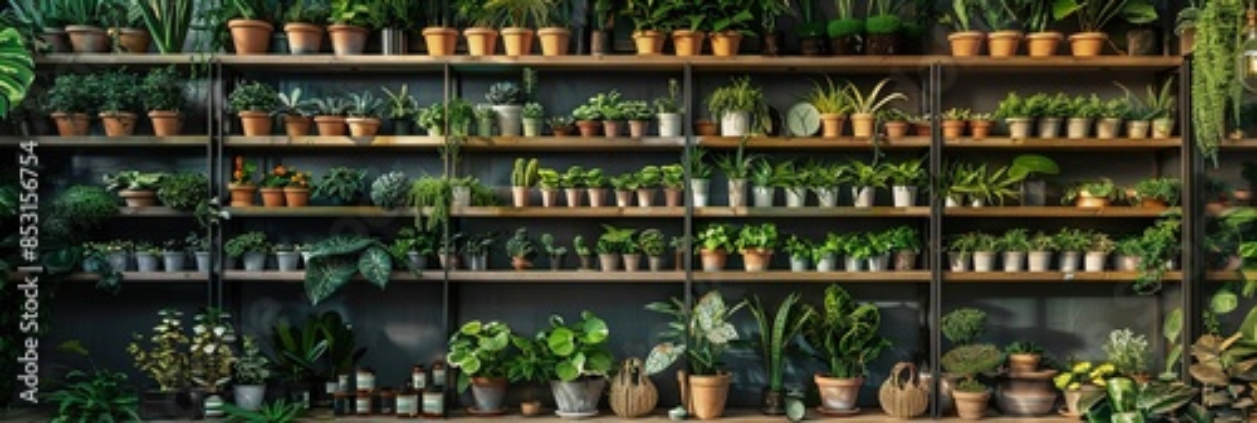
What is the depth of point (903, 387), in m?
5.848
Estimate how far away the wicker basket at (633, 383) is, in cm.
582.8
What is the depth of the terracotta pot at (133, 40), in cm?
600.4
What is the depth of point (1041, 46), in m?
5.961
